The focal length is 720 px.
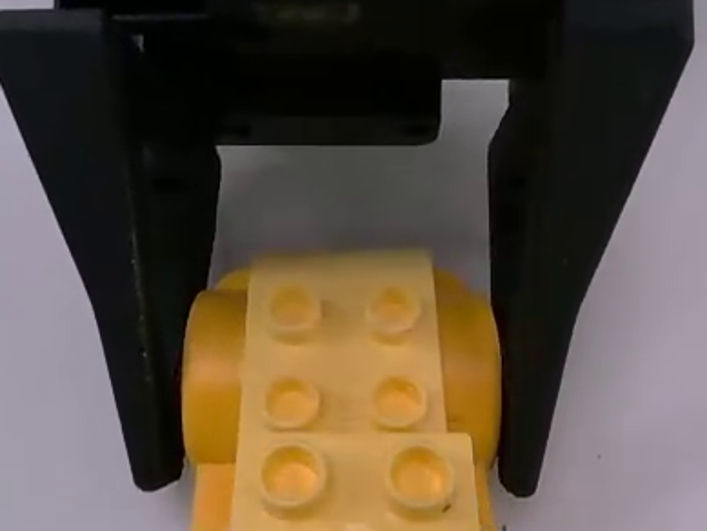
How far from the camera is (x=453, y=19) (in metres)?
0.11

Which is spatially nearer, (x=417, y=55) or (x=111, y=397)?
(x=417, y=55)

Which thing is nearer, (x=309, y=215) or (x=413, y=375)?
(x=413, y=375)

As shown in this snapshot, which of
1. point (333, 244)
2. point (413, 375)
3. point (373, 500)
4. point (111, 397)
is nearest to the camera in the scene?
point (373, 500)

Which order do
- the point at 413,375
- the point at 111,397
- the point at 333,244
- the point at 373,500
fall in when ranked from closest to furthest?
the point at 373,500 → the point at 413,375 → the point at 111,397 → the point at 333,244

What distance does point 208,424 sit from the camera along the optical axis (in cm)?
11.7

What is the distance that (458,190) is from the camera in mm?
185

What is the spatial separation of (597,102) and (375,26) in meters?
0.04

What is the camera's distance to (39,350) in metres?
0.16

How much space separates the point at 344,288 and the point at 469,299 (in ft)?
0.07

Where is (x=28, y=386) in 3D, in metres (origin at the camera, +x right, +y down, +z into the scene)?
(-0.072, 0.027, 0.156)

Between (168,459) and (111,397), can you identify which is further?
(111,397)

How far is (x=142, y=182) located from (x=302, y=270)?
0.097 ft

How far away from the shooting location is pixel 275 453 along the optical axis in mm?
93

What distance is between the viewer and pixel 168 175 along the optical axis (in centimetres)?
12.1

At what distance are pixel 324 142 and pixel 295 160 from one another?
4.2cm

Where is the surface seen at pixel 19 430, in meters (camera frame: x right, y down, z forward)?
(-0.072, 0.035, 0.150)

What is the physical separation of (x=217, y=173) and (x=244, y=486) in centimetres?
8.0

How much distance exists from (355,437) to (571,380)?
0.250 ft

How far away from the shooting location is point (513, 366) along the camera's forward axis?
0.12 meters

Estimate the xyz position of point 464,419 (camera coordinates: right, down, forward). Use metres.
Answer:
(0.018, 0.025, 0.114)

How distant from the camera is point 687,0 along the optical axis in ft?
0.32

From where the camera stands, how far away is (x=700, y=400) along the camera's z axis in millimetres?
152
